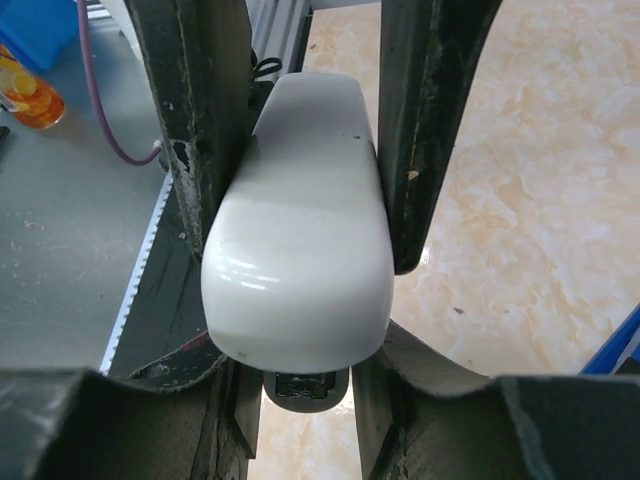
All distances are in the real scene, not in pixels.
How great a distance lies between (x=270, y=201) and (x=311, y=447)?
0.309 metres

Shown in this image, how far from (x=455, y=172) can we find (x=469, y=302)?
0.139 metres

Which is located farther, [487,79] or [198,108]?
[487,79]

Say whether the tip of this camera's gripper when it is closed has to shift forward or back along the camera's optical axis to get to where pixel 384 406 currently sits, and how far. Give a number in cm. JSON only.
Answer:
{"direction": "back", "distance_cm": 7.1}

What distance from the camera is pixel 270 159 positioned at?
0.234ft

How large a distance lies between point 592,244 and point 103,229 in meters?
0.512

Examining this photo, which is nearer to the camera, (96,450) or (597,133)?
(96,450)

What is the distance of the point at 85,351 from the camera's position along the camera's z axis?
1.289 feet

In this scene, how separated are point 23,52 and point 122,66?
0.470 feet

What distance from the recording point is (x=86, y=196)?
491mm

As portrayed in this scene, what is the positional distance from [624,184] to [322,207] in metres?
0.416

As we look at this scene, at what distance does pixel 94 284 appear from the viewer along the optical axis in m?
0.428

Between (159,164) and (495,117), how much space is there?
40.0cm

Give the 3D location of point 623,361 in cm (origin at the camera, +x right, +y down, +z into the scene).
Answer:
(19.9, 7.7, 25.4)

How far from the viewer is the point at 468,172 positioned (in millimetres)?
401

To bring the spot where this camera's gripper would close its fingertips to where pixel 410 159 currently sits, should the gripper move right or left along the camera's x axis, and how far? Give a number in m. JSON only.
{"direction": "right", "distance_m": 0.017}

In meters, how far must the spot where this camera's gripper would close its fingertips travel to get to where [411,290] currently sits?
0.228

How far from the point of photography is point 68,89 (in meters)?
0.601

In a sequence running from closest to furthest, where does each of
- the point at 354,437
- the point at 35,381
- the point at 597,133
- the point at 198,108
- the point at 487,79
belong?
the point at 35,381
the point at 198,108
the point at 354,437
the point at 597,133
the point at 487,79

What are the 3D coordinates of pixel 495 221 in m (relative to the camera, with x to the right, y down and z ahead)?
(0.167, -0.021, 0.371)

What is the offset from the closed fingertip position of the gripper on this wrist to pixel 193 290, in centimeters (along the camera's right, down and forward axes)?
(-12.5, 2.8, 25.0)

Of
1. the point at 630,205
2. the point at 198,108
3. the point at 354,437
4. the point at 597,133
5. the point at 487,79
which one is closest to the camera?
the point at 198,108

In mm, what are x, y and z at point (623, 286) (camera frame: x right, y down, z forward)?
(253, 36, 322)

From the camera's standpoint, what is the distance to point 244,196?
0.205ft

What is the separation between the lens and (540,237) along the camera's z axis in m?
0.355

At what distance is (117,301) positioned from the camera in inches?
16.22

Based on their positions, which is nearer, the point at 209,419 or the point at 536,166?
the point at 209,419
